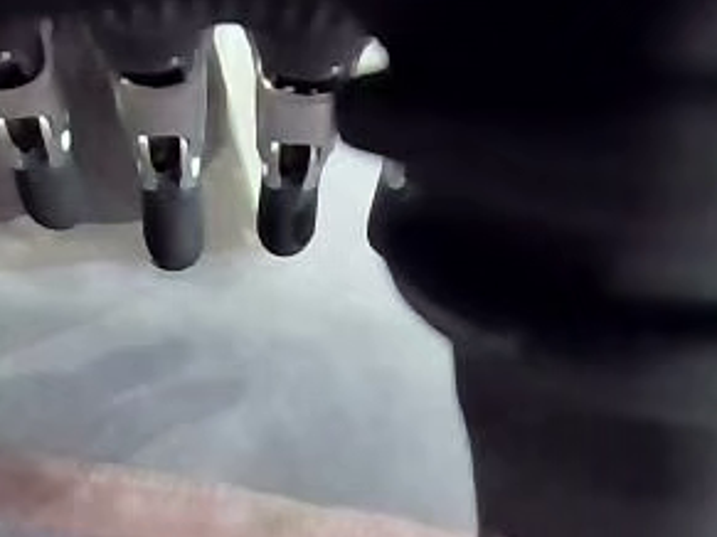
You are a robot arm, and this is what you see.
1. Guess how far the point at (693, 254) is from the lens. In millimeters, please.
60 mm
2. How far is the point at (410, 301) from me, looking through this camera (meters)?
0.074 m
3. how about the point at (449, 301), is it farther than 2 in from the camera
Yes
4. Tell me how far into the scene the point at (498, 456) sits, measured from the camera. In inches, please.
3.0 in
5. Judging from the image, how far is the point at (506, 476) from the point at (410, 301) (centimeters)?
2.1 cm
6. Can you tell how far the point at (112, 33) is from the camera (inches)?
3.6 in
